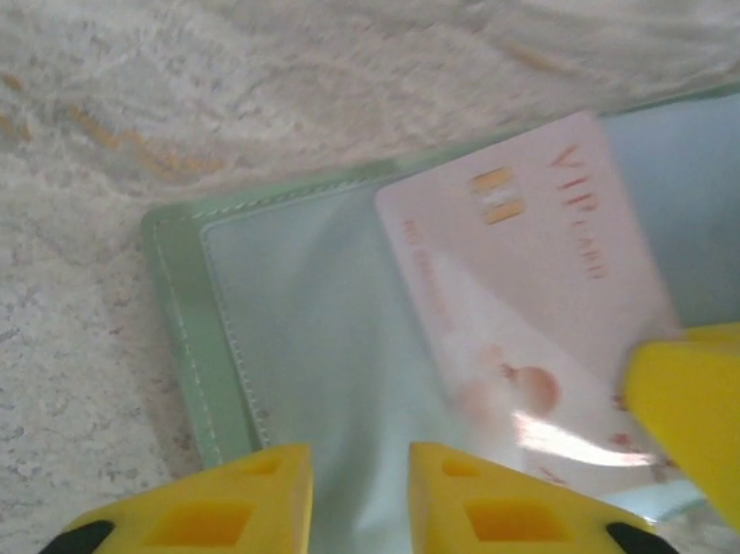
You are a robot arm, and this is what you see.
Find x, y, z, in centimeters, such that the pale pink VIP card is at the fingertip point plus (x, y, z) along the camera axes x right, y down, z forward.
(4.1, -3.8, 3.5)
